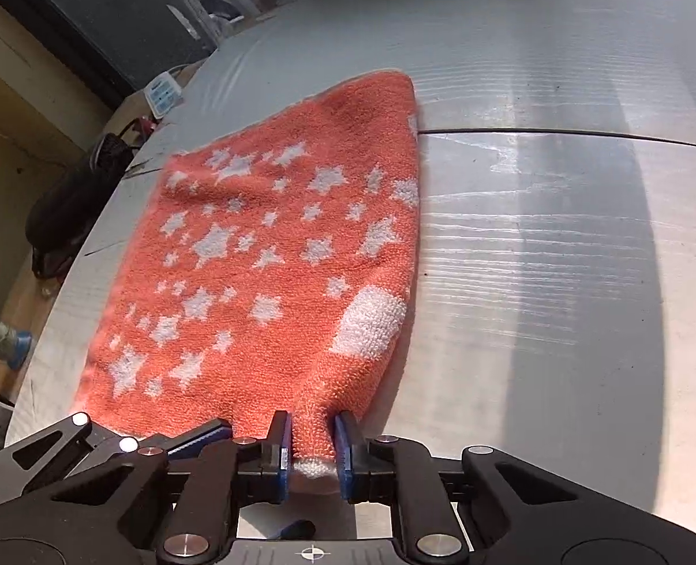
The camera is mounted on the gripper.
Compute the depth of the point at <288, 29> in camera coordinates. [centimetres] 42.4 centimetres
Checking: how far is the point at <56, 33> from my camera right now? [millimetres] 576 millimetres
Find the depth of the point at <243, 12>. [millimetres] 1284 millimetres
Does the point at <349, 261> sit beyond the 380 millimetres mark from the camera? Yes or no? no
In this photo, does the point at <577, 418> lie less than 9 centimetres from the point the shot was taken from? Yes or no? no
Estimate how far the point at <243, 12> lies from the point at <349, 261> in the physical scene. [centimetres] 149.6 centimetres
